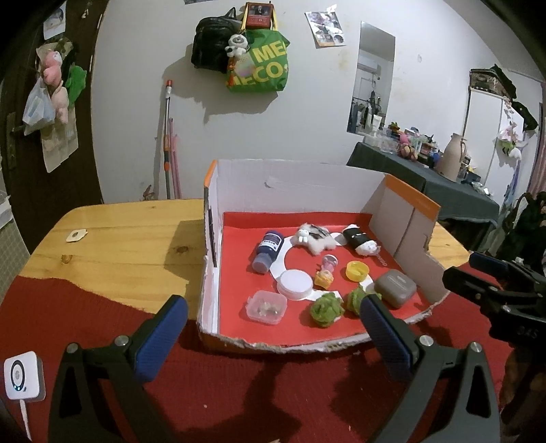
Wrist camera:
Comparing the fluffy white toy @ column 317, row 239 with the white lid @ column 294, row 283, the nearer to the camera is the white lid.
A gripper closing on the fluffy white toy @ column 317, row 239 needs an opening of about 62 millimeters.
Edge to edge, the white lid @ column 294, row 283 spans 40 millimeters.
From the look of it, the green bag is 949 millimeters from the camera.
